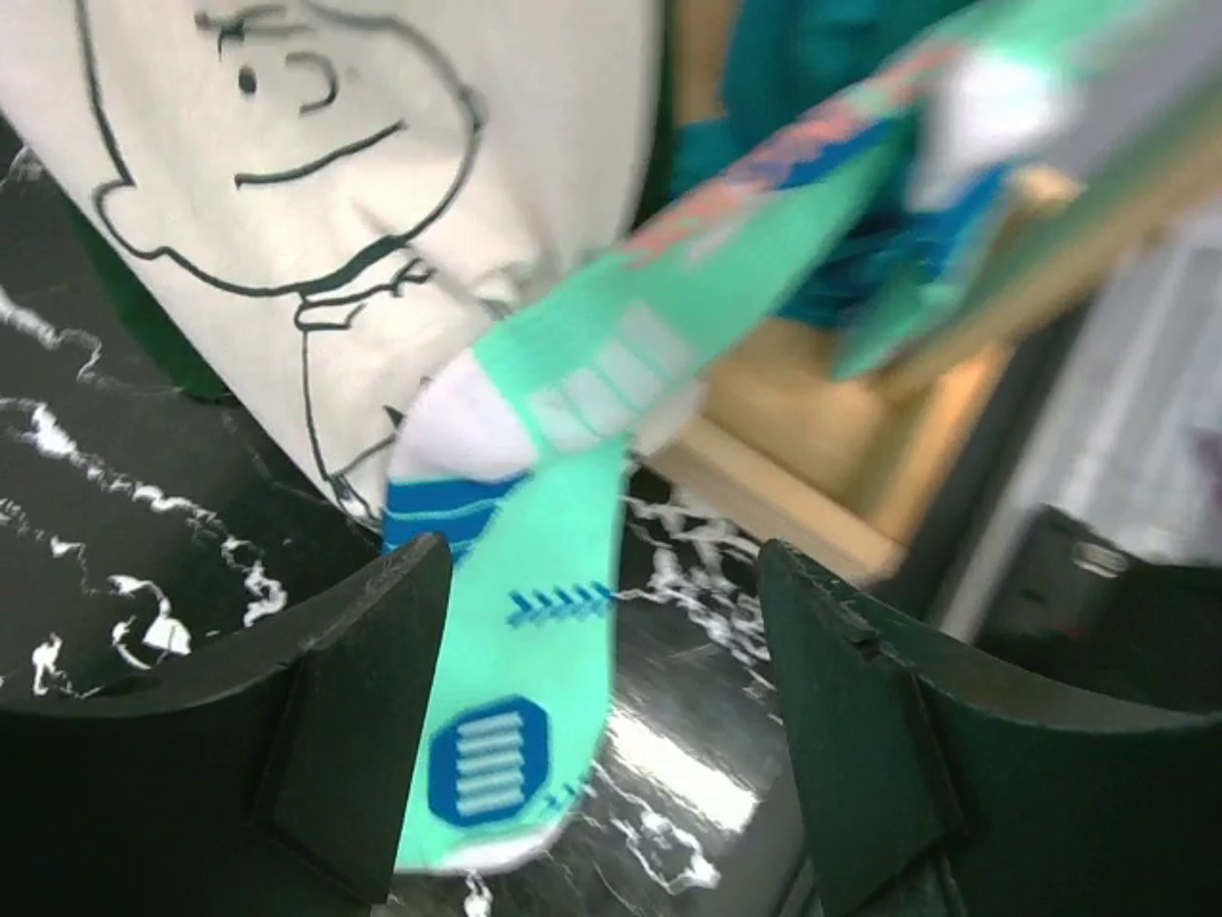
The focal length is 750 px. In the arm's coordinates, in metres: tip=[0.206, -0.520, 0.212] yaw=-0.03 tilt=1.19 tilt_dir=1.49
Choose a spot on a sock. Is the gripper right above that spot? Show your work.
Sock: pixel (520, 698)
Where the gripper would land: (561, 629)
Offset right in the image: about -0.014 m
Offset up in the image: about -0.024 m
Image right, in the arm's axes = (cos(yaw), sin(yaw)) = (cos(-0.03), sin(-0.03)) = (1.000, -0.030)
Image up, in the arm's axes = (-sin(yaw), cos(yaw)) = (0.030, 1.000)
Move = offset right * image right + offset up * image up = -0.014 * (1.000, -0.030) + (-0.024) * (0.030, 1.000) = (-0.015, -0.024) m
New position = tip + move = (0.206, -0.520) + (-0.015, -0.024) = (0.191, -0.544) m
Distance to move = sqrt((-0.015)^2 + (-0.024)^2) = 0.028 m
Lined up (within 0.02 m)? 0.028 >= 0.02, so no
